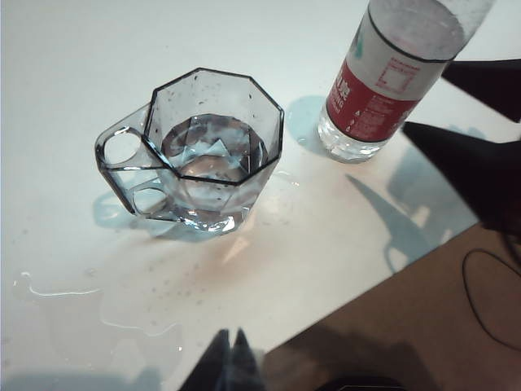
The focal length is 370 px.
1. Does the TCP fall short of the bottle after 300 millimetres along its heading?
no
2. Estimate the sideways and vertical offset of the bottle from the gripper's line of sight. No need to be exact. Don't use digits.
eighty-four millimetres right; twenty-six millimetres up
